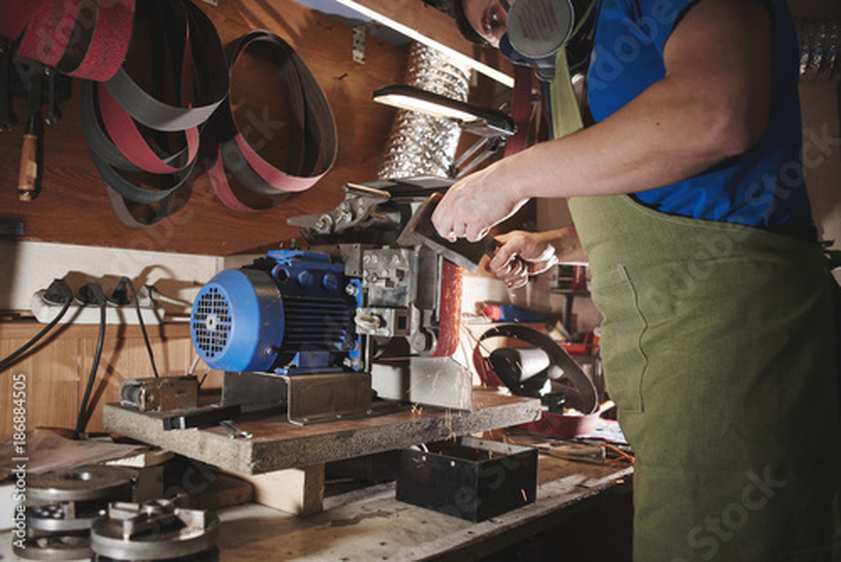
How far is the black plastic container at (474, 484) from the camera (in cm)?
123.3
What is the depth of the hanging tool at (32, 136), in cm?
145.9
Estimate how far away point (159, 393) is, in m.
1.230
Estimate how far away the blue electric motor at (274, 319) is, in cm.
124.7
